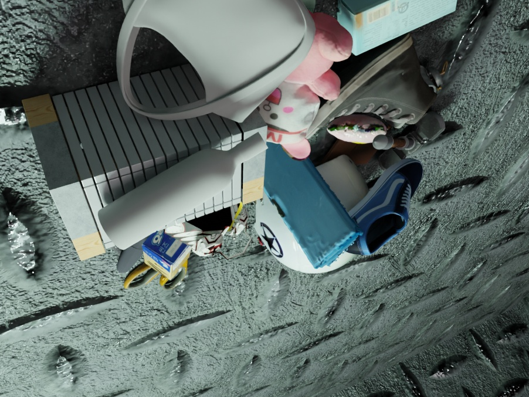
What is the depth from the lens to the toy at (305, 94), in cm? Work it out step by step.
Edge pixels: (337, 20), (277, 144)
Real size parallel to the image plane: about 18.5 cm
Size in pixels = sqrt((337 - 277)^2 + (144 - 20)^2) = 138 px
Focal length: about 540 px
Depth = focal length * real size / size in pixels = 540 * 18.5 / 138 = 72.4 cm
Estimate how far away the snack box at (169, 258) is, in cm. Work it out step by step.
Edge pixels: (145, 240), (182, 266)
Real size parallel to the image plane: about 7.3 cm
Size in pixels = sqrt((182 - 145)^2 + (266 - 240)^2) = 45 px
Depth = focal length * real size / size in pixels = 540 * 7.3 / 45 = 87.6 cm
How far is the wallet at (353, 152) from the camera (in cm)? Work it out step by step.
Edge pixels: (320, 163), (377, 151)
Real size parallel to the image plane: about 11.2 cm
Size in pixels = sqrt((377 - 320)^2 + (163 - 151)^2) = 58 px
Depth = focal length * real size / size in pixels = 540 * 11.2 / 58 = 104.3 cm
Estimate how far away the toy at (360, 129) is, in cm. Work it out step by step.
Edge pixels: (326, 129), (387, 129)
Real size parallel to the image plane: about 10.5 cm
Size in pixels = 387 - 326 = 61 px
Depth = focal length * real size / size in pixels = 540 * 10.5 / 61 = 93.0 cm
